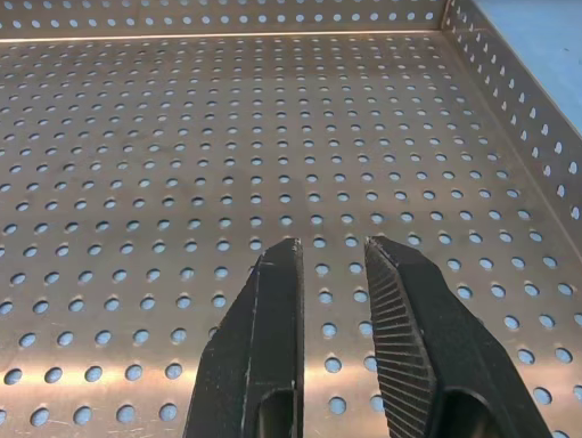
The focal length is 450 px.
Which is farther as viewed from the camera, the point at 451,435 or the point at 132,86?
the point at 132,86

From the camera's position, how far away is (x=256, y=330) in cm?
6.7

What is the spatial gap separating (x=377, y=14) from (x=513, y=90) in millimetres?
143

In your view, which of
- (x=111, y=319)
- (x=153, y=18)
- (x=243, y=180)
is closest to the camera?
(x=111, y=319)

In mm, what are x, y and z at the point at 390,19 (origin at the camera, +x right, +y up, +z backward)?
(86, 174, -387)

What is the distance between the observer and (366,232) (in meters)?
0.250

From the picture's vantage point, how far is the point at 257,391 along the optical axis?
59mm

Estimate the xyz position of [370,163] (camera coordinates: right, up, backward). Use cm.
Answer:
(5.1, 3.6, -28.9)

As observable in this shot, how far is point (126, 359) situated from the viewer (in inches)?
7.66

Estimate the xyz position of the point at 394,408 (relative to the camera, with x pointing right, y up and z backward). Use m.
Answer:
(0.018, -0.032, -0.078)

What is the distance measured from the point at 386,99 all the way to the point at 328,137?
6.6 centimetres

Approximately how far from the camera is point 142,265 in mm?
229

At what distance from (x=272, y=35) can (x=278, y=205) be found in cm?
20.2

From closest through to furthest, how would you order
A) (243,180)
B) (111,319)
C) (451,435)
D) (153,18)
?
(451,435) → (111,319) → (243,180) → (153,18)

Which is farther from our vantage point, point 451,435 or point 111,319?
point 111,319

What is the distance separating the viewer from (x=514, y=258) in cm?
24.3

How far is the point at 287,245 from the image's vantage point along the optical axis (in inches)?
3.50

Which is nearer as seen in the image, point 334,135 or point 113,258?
point 113,258

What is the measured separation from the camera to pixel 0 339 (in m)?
0.198

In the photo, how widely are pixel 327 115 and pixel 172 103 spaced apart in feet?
0.377

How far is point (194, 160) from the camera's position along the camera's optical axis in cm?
28.5

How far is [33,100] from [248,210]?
7.89 inches

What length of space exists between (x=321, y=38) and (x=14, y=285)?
30.7 cm
